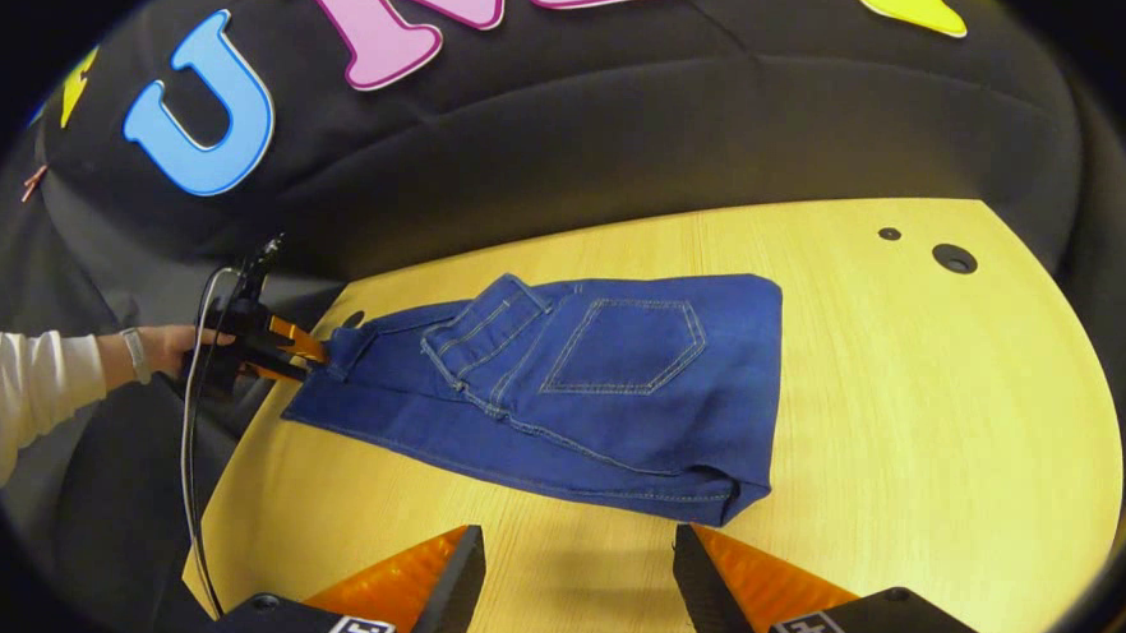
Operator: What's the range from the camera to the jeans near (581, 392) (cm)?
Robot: 32.4cm
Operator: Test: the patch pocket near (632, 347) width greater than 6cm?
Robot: yes
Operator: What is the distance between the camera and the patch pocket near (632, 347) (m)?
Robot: 0.331m
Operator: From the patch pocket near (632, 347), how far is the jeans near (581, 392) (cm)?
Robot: 5.9cm
